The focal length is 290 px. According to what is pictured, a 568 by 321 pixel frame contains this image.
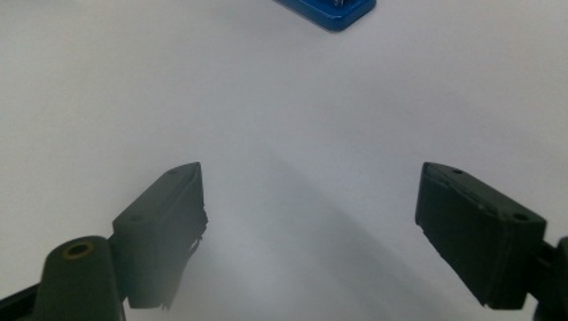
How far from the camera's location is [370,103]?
6.84 inches

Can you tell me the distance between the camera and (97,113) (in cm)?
18.9

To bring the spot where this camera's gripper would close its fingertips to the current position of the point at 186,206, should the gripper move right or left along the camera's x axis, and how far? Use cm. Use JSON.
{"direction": "left", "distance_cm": 3.6}

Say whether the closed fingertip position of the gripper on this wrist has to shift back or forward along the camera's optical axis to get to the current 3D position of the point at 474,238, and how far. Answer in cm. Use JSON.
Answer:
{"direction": "back", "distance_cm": 4.0}

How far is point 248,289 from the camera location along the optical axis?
0.13m

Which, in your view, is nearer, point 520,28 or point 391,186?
point 391,186

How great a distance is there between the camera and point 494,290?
68 mm

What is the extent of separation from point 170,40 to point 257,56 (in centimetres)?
7.0

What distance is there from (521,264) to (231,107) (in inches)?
6.12

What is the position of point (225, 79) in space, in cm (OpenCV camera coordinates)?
(-3.8, -5.4, 19.3)

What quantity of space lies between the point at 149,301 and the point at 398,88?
168 millimetres

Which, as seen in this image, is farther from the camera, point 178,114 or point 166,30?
point 166,30

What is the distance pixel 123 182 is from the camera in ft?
0.54

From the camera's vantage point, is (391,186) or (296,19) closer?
(391,186)

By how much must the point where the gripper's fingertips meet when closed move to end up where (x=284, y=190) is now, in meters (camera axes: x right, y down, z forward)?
(-0.008, 0.007, 0.041)

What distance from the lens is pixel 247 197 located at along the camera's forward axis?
0.15 meters

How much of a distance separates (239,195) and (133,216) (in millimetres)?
89

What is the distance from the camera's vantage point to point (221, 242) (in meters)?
0.14

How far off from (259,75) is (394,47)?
0.09 metres

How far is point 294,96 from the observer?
0.18 metres

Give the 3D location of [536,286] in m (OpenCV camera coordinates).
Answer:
(0.056, 0.028, 0.064)

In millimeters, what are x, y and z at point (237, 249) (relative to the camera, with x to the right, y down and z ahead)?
(-22, 43, 142)

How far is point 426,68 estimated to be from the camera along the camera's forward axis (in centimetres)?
18.2

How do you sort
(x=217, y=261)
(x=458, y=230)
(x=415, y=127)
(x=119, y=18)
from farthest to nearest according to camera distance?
(x=119, y=18) → (x=415, y=127) → (x=217, y=261) → (x=458, y=230)

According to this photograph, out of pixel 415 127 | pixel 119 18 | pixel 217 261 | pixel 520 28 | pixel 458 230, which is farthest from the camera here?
pixel 119 18

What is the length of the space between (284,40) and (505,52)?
0.467 ft

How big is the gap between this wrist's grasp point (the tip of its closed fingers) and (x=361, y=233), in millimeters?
48
